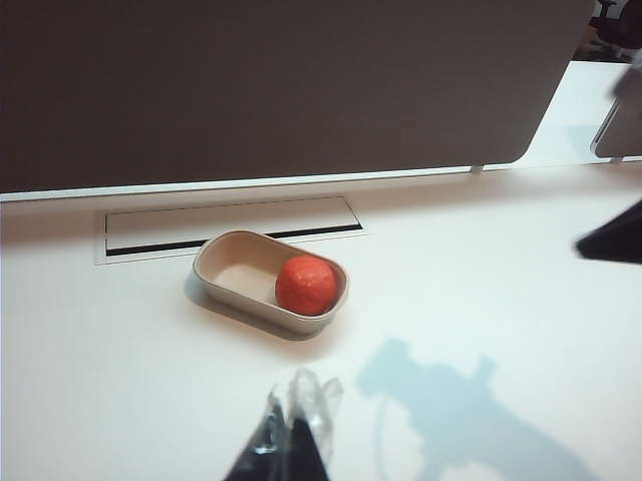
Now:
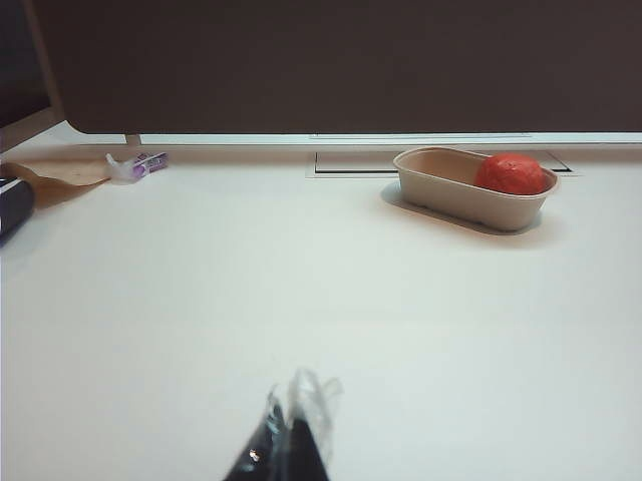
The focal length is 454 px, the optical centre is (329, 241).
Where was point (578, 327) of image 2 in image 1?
[357, 465]
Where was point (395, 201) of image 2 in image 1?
[199, 299]
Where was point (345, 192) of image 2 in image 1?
[144, 290]
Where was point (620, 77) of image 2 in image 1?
[401, 130]
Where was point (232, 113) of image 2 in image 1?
out of view
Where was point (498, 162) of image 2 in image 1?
[295, 277]
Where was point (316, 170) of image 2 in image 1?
[107, 251]
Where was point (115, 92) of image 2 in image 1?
out of view
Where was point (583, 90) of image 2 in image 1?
[371, 141]
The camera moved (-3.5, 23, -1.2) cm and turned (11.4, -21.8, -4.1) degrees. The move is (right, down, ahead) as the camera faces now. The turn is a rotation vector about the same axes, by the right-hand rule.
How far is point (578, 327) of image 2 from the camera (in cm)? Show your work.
Match in image 1: (357, 465)
Lens distortion: small
With the camera's turn undone = (357, 465) rotated by (-11.4, 21.8, 4.1) degrees = (537, 634)
Parallax in y = 634 - 327 = 307 px
Pixels from centre = 634 - 241 = 393 px
Depth = (focal length · move down - pixels from centre · move ahead) / parallax = (454 · 23 - 393 · (-1.2)) / 307 = (10442 - (-471.6)) / 307 = 10913.6 / 307 = 35.5 cm
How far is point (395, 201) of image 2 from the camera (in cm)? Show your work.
Match in image 1: (199, 299)
Lens distortion: small
With the camera's turn undone = (199, 299) rotated by (-11.4, 21.8, 4.1) degrees = (367, 388)
Parallax in y = 388 - 201 = 187 px
Pixels from centre = 388 - 241 = 147 px
Depth = (focal length · move down - pixels from centre · move ahead) / parallax = (454 · 23 - 147 · (-1.2)) / 187 = (10442 - (-176.4)) / 187 = 10618.4 / 187 = 56.8 cm
